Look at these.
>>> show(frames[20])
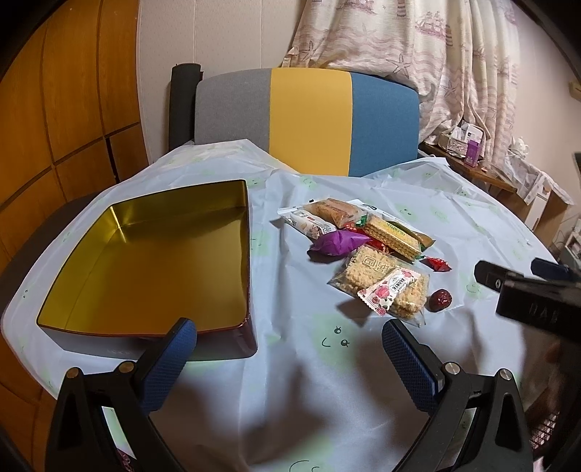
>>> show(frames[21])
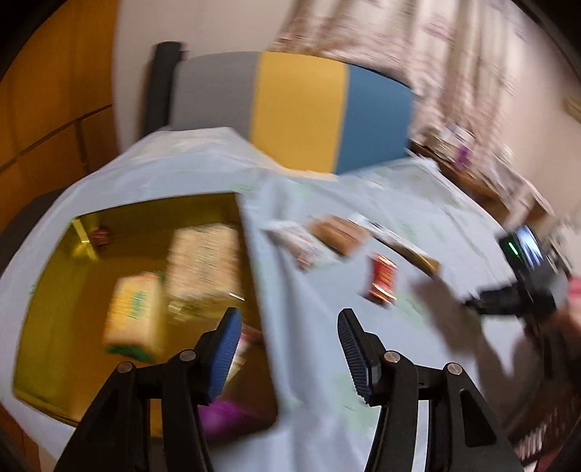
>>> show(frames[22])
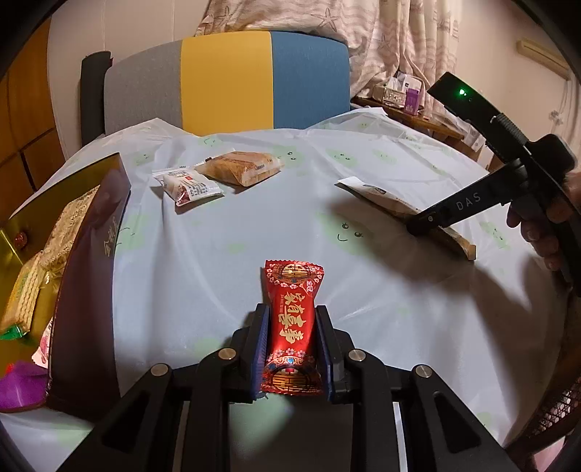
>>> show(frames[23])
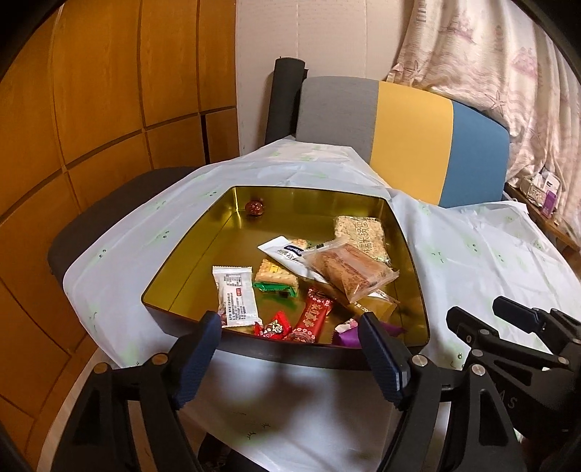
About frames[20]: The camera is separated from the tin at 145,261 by 28.5 centimetres.
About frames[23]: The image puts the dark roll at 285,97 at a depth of 99.1 centimetres.
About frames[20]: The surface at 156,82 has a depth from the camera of 90.0 centimetres.
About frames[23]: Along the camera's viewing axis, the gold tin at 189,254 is 28.6 centimetres out.
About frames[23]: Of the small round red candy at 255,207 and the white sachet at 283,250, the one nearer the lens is the white sachet.
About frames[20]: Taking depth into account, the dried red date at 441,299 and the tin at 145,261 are 40.4 centimetres apart.
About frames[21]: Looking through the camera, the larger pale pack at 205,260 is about 22.7 centimetres away.
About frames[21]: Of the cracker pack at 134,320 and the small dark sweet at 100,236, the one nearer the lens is the cracker pack.
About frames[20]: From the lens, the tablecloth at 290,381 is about 16.9 centimetres away.
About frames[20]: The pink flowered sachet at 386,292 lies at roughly 20.0 centimetres from the camera.
